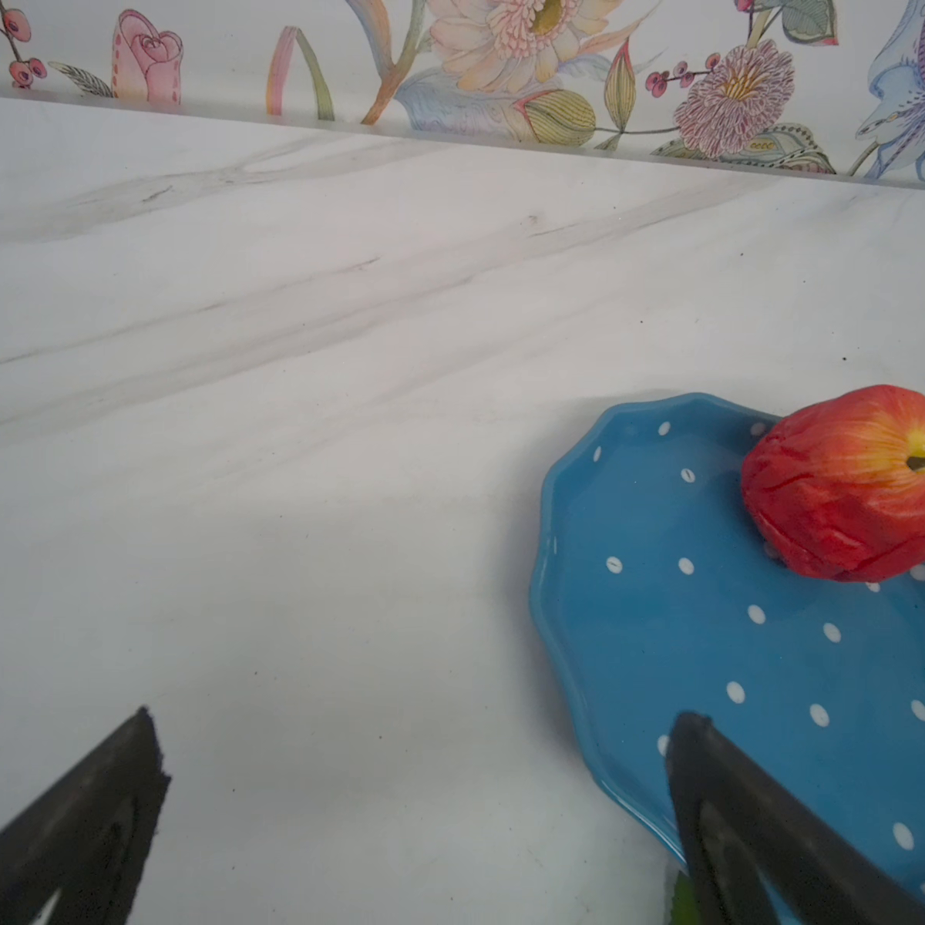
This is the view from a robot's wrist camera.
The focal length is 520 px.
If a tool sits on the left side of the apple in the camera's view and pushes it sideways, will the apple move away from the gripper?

Yes.

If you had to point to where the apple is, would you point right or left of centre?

Right.

